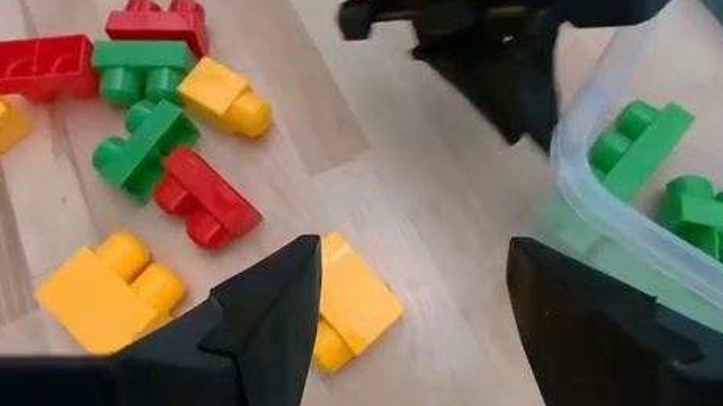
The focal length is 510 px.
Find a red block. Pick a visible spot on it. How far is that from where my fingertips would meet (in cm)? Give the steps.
Where the fingertips would meet: at (421, 253), depth ≈ 10.9 cm
Red block: at (198, 196), depth ≈ 31.0 cm
Forward = object depth − fingertip depth = 31.0 − 10.9 = 20.1 cm
Right of the fingertips ≈ -11.7 cm
Down from the fingertips ≈ 0.0 cm
Total distance = √(forward² + right² + down²) = √(20.1² + (-11.7)² + 0.0²) = 23.3 cm
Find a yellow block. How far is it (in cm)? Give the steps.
Pixel: (215, 91)
Edge pixels: (187, 75), (269, 125)
Apparent size = √((269 − 187)² + (125 − 75)²) = 96 px
True size ≈ 6.3 cm
Depth = focal length × true size ÷ apparent size = 510 × 6.3 ÷ 96 = 33.5 cm
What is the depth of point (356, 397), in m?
0.297
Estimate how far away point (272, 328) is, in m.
0.069
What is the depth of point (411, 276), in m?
0.324
